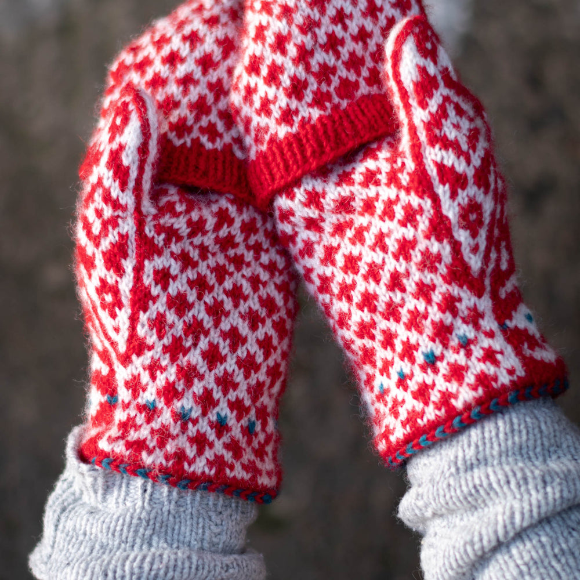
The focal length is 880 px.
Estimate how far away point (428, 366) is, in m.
0.426
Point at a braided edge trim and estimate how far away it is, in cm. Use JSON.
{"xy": [184, 483], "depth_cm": 42.9}
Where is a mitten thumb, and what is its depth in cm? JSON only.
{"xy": [416, 79], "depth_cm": 42.2}
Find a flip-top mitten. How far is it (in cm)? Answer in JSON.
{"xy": [412, 250], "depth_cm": 43.0}
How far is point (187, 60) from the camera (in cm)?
46.2
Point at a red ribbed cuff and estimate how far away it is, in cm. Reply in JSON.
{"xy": [318, 145], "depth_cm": 44.2}
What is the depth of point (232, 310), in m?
0.457
